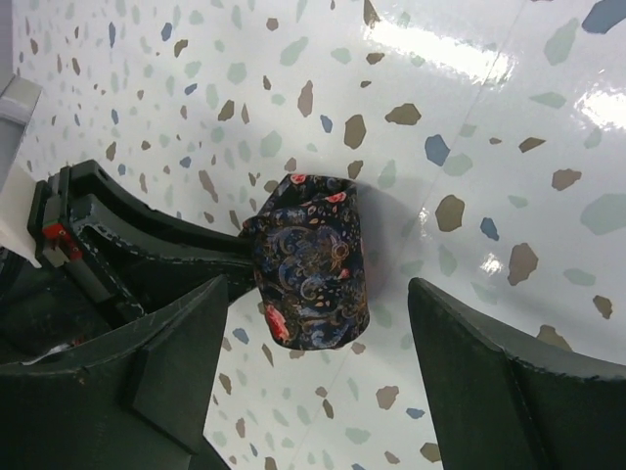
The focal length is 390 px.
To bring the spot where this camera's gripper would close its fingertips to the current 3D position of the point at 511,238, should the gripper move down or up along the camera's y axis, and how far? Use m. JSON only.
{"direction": "up", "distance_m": 0.019}

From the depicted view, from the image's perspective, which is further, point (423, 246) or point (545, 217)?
point (423, 246)

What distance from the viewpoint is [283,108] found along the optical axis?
0.811 ft

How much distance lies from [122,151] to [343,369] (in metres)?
0.299

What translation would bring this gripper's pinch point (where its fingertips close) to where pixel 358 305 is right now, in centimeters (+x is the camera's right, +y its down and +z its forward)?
(2.0, 1.3, 3.9)

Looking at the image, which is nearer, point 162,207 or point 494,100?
point 494,100

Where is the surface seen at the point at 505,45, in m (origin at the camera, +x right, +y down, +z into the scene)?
(0.081, -0.086, 0.167)

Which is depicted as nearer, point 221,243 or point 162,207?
point 221,243

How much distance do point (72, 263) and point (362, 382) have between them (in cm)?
17.7

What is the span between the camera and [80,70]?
40.1 cm

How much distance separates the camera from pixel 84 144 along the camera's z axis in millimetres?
422

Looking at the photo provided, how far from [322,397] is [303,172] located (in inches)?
6.09

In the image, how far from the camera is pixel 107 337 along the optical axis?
8.9 centimetres

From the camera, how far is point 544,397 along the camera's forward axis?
6.0 centimetres

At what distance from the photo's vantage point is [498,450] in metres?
0.077

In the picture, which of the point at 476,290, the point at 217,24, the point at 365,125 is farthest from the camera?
the point at 217,24

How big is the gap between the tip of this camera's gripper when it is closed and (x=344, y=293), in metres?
0.035

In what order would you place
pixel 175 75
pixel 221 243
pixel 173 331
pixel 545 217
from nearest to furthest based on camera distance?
pixel 173 331 → pixel 545 217 → pixel 221 243 → pixel 175 75

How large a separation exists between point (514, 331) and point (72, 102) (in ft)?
1.627

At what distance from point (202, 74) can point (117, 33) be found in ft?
0.431

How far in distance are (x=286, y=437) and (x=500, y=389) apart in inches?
10.44

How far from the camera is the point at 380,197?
21.6cm

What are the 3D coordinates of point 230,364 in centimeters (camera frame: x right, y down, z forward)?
(-7.7, 10.5, 32.7)

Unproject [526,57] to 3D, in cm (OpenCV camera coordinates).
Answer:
(8.8, -7.9, 16.3)

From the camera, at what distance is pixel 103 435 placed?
0.066 metres

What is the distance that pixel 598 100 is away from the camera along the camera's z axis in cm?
15.1

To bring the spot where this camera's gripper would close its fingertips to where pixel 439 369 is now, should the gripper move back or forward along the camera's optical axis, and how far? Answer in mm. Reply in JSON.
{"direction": "back", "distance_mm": 36}
